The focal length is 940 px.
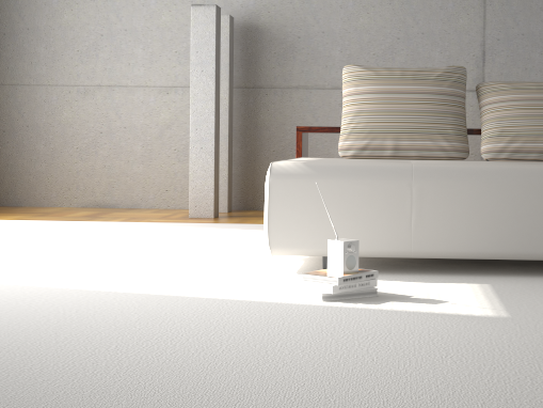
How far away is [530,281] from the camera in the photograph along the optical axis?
4.20 metres

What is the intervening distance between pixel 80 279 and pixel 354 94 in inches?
89.1

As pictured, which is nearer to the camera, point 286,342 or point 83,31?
point 286,342

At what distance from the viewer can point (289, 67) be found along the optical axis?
27.5 ft

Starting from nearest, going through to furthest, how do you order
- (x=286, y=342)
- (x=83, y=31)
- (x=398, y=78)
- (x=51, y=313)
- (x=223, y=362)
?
(x=223, y=362), (x=286, y=342), (x=51, y=313), (x=398, y=78), (x=83, y=31)

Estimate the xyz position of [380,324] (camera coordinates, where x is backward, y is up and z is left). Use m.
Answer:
(-3.23, -0.41, -0.37)

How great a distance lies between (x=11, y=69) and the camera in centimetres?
871

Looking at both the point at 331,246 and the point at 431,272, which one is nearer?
the point at 331,246

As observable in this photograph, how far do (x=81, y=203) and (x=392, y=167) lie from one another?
487cm

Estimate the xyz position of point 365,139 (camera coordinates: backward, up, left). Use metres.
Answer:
(-5.61, 0.39, -0.56)

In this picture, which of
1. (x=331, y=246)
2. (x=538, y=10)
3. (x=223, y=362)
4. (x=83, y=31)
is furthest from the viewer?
(x=83, y=31)

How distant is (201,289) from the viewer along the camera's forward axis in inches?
157

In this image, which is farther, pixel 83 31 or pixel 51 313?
pixel 83 31

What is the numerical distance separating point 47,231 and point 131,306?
9.96 ft

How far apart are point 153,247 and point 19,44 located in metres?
3.89

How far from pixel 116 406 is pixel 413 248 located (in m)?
2.34

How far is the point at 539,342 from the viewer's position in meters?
2.91

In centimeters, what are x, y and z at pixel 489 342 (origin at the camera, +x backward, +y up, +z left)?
(-292, -43, -68)

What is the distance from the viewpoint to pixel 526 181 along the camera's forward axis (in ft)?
14.0

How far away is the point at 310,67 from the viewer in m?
8.34

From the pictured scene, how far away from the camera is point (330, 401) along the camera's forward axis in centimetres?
228

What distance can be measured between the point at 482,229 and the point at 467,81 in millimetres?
4111

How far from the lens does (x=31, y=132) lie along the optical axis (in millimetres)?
8728
